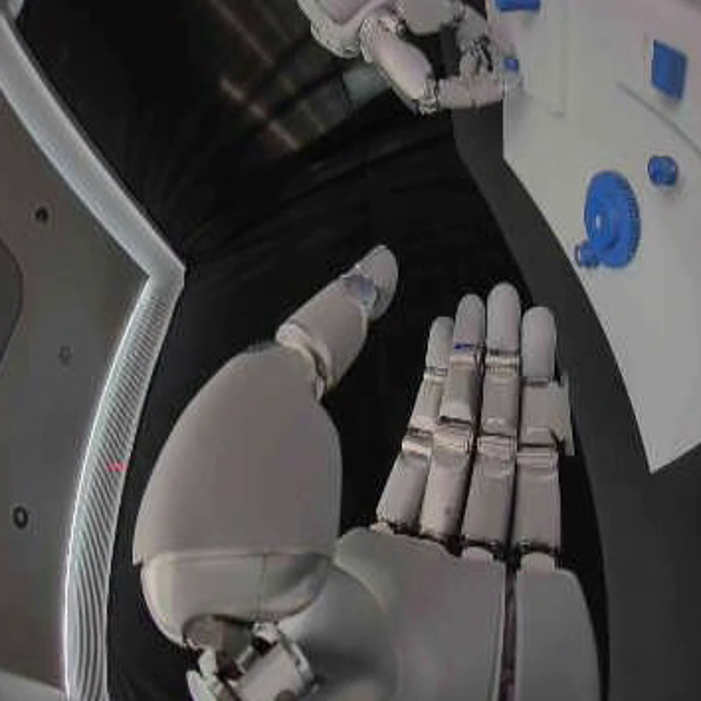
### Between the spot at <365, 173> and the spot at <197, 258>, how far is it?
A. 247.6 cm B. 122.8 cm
B

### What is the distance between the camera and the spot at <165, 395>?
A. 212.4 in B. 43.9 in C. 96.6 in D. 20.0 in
B

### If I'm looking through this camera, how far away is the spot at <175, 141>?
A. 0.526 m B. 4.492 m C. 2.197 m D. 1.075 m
D

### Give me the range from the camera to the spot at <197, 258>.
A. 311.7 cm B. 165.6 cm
B

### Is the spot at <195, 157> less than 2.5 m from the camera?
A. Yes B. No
A

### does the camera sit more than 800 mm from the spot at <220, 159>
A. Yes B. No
A

